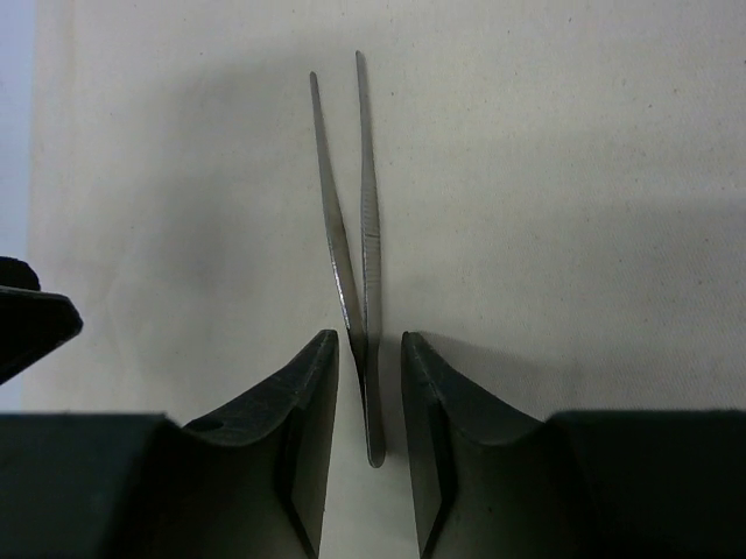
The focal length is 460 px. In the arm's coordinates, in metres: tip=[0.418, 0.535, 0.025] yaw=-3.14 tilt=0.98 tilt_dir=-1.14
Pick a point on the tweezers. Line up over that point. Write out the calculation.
Tweezers: pixel (364, 325)
Where the gripper would land: (363, 335)
Error right in the picture ≈ 0.000 m
Error up in the picture ≈ 0.003 m
Picture right, in the arm's axes = (cos(yaw), sin(yaw)) = (cos(-3.14), sin(-3.14)) = (-1.000, -0.002)
Picture up, in the arm's axes = (-sin(yaw), cos(yaw)) = (0.002, -1.000)
Move = error right · picture right + error up · picture up = 0.000 · (-1.000, -0.002) + 0.003 · (0.002, -1.000) = (0.000, -0.003) m
New position = tip + move = (0.418, 0.535) + (0.000, -0.003) = (0.418, 0.532) m
Distance to move = √(0.000² + (-0.003)²) = 0.003 m
Lined up before moving (within 0.02 m)? 0.003 < 0.02, so yes
